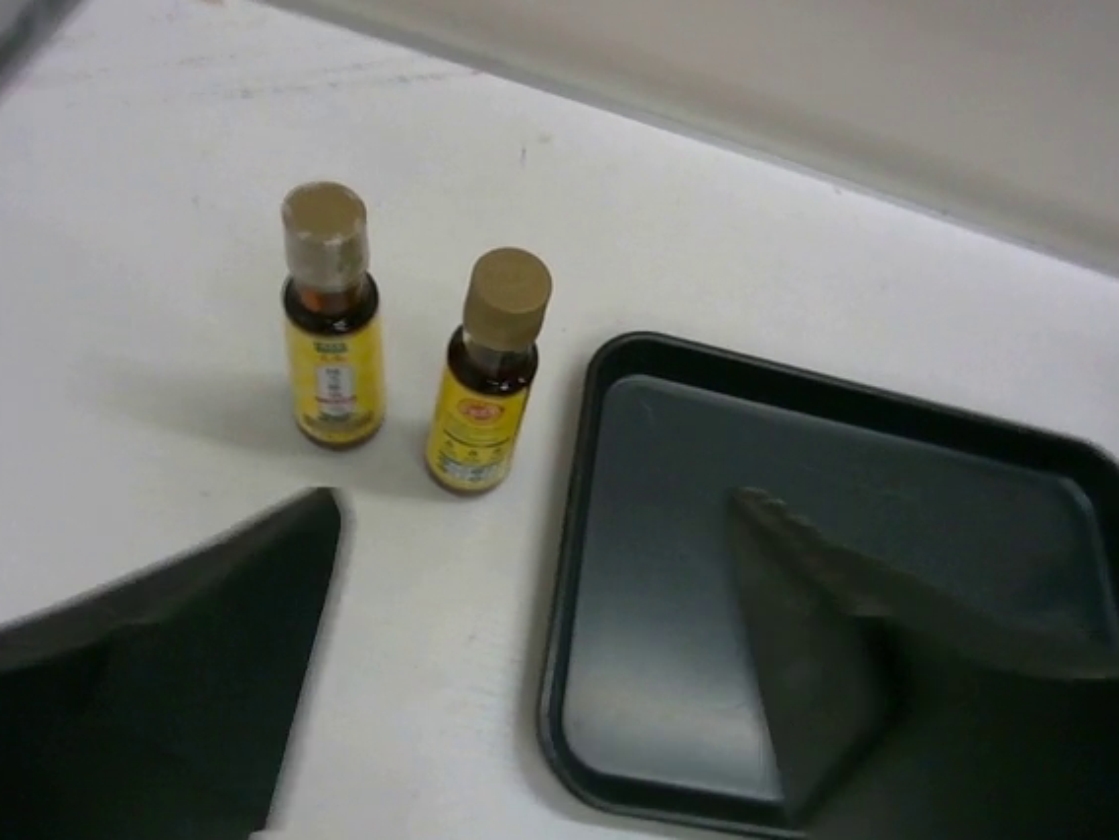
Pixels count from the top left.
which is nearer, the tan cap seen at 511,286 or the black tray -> the tan cap
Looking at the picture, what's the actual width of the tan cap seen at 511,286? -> 0.026 metres
